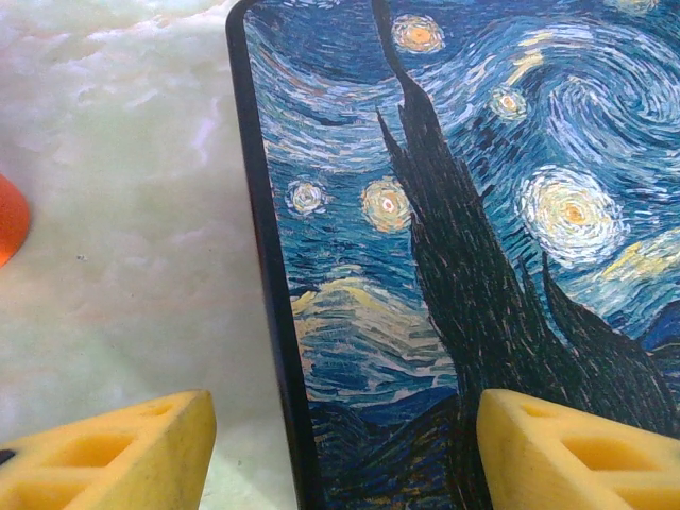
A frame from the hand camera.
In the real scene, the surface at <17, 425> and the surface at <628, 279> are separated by 21.0 cm, point to point.
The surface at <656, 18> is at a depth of 15.1 cm.
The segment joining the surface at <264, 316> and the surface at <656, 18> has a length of 18.8 cm.
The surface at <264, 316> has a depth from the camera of 18.0 cm.
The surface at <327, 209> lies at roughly 10.6 cm from the camera.
